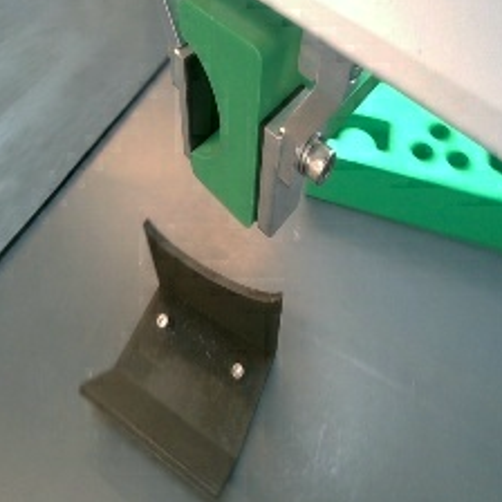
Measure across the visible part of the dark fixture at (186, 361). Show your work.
Physical size ≈ 11.8 cm
Edge pixels: (130, 340), (260, 390)
Size in pixels = √((260 - 130)² + (390 - 340)²) = 139 px
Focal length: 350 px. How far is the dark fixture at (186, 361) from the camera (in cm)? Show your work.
Depth = focal length × physical size / size in pixels = 350 × 11.8 / 139 = 29.7 cm
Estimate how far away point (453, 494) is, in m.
0.25
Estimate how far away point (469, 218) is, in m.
0.33
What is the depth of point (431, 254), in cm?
34.2
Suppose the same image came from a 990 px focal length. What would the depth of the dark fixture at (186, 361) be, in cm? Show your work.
Depth = focal length × physical size / size in pixels = 990 × 11.8 / 139 = 84.0 cm
